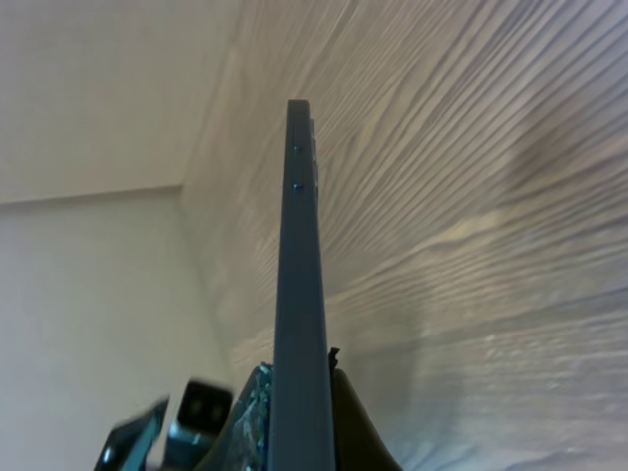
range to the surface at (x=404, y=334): 39 cm
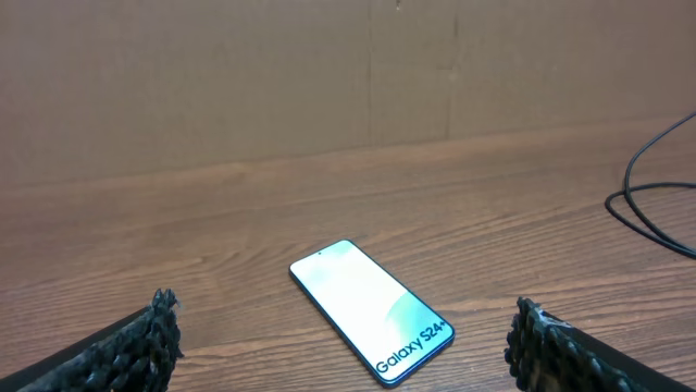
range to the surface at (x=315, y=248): 39 cm
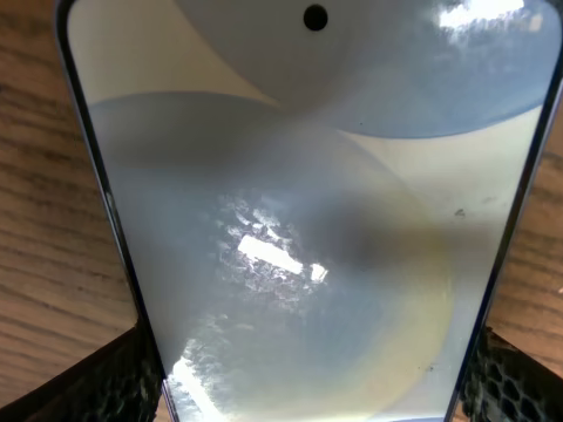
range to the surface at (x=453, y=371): 9 cm
